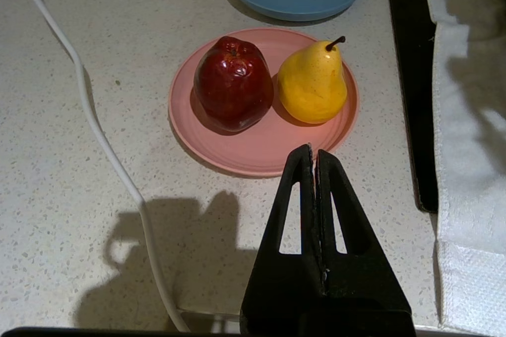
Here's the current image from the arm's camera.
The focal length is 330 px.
> What is the camera-frame offset (left/right, up/down, forward/back) of the yellow pear @ (311, 84) relative to the pink plate @ (250, 153)? Measure in metres. Count right and down and forward as positive. Answer in JSON.
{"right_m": 0.058, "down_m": -0.060, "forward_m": -0.031}
> As the camera sees it, how much left or right, up or down, and forward or back does the yellow pear @ (311, 84) need to travel to get to the red apple @ (232, 77)? Measure in metres. Use signs: + is right and down and forward. Answer in JSON.
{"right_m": -0.069, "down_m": -0.001, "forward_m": -0.021}
> is the red apple @ (232, 77) too wide for a gripper opening of 0.03 m? Answer in JSON.
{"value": true}
> In terms of width, is the yellow pear @ (311, 84) larger than 0.08 m? Answer in JSON.
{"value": false}
